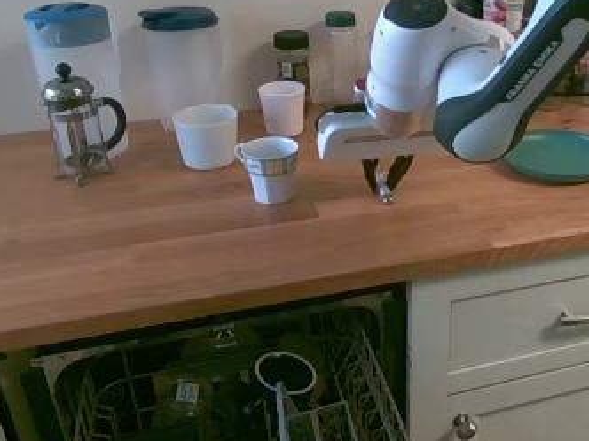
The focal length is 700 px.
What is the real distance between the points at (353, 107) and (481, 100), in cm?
21.4
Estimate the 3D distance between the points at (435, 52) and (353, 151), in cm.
20.9
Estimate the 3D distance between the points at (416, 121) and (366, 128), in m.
0.069
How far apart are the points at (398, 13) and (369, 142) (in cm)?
21.0
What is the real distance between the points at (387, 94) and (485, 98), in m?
0.154
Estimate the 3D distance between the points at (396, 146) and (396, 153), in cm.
1.6
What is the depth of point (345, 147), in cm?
92.5
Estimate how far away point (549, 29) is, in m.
0.661
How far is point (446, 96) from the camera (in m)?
0.773
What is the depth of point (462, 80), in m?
0.771
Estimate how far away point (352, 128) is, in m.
0.896
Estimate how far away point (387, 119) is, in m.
0.865
